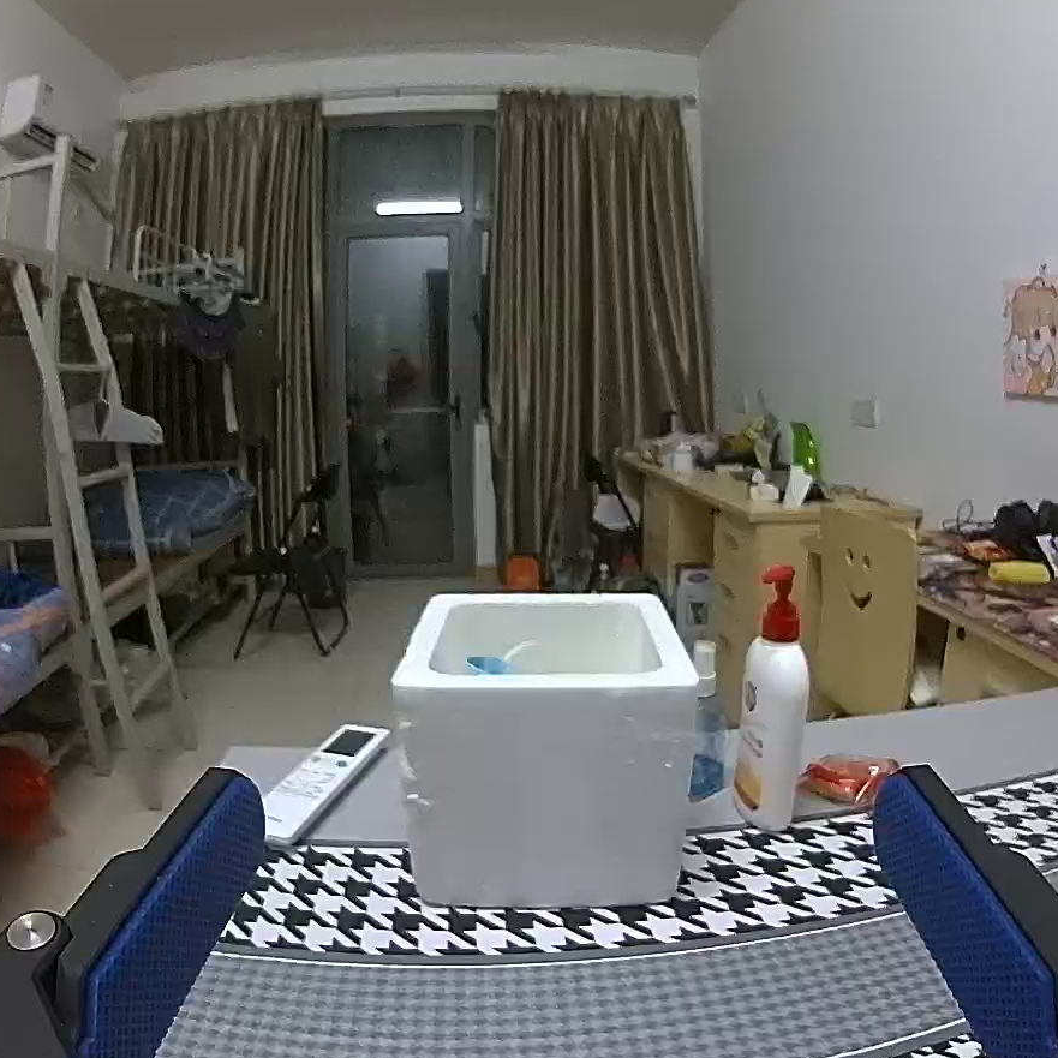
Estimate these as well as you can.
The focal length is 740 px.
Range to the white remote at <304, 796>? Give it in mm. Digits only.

527

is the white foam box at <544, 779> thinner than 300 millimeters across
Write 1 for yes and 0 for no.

1

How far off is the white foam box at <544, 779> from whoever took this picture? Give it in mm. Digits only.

414

